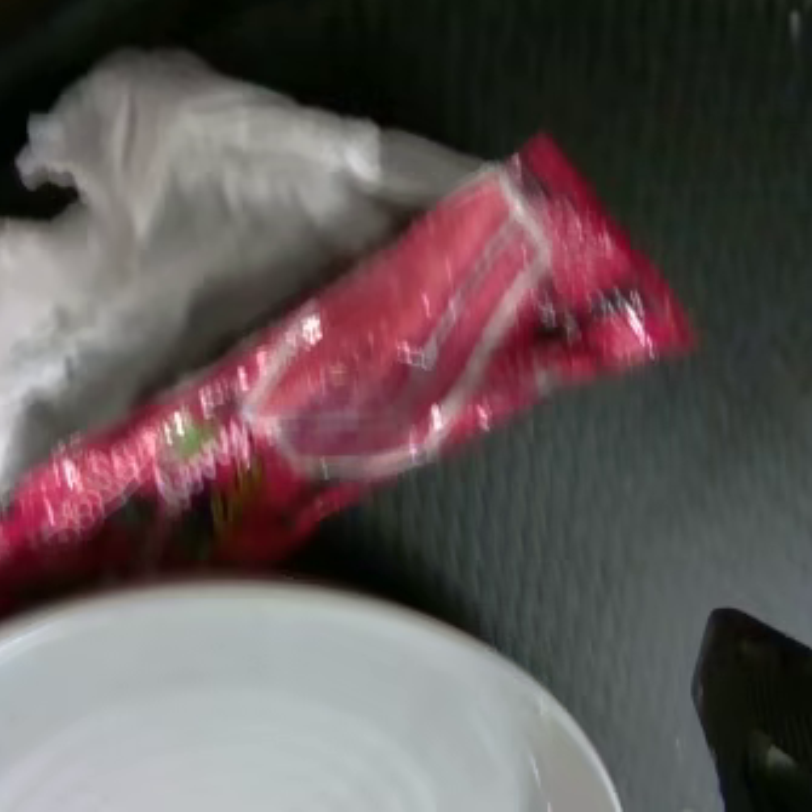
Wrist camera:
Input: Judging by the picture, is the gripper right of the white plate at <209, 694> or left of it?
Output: right
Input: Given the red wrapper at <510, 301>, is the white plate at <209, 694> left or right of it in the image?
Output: left
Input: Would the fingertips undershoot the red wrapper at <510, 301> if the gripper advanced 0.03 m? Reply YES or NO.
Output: YES
